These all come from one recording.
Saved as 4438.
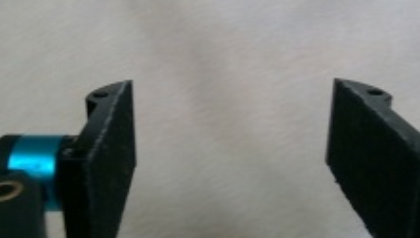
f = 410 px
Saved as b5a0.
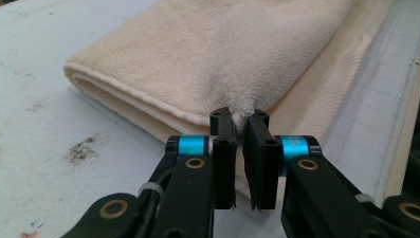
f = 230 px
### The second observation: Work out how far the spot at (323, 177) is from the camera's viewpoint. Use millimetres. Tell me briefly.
64 mm.

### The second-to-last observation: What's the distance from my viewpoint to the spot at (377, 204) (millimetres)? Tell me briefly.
I'd say 85 mm.

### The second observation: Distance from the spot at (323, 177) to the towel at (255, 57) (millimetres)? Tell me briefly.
Around 107 mm, point to point.

